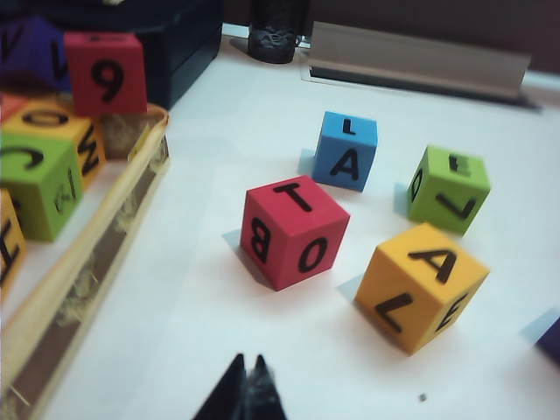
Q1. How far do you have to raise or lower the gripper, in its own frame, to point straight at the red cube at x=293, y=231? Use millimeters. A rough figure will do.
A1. down 47 mm

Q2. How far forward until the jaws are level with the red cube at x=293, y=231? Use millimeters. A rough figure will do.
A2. 139 mm

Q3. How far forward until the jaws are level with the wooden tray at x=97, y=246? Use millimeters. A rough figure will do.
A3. 119 mm

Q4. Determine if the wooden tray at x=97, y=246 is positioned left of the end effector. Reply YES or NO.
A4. YES

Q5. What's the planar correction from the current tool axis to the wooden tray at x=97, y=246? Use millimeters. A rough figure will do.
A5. left 98 mm, down 46 mm

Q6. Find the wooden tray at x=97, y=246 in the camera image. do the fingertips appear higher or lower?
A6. lower

